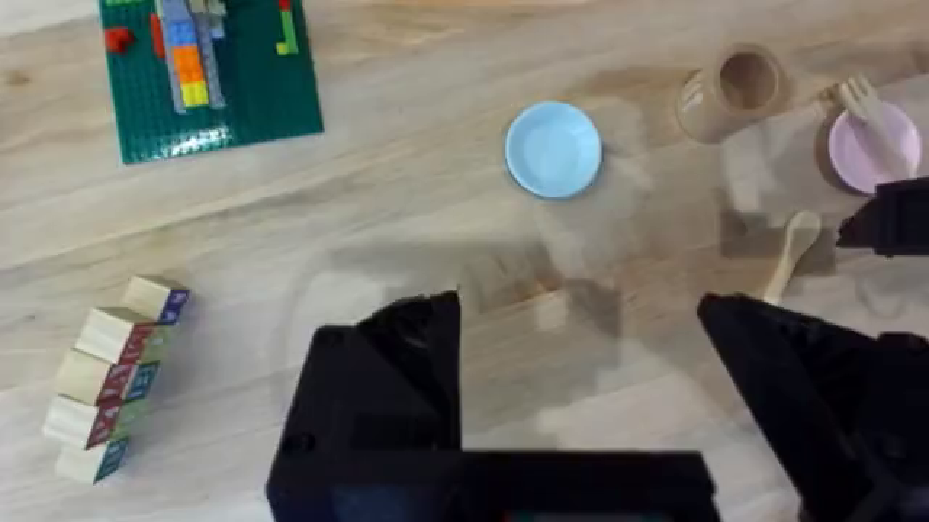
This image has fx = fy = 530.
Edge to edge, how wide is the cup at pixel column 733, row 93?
About 5.4 centimetres across.
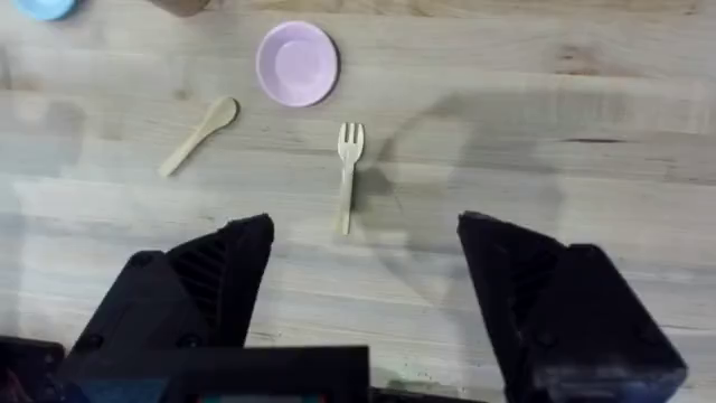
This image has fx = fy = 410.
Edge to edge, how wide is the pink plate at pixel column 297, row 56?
About 7.9 centimetres across.
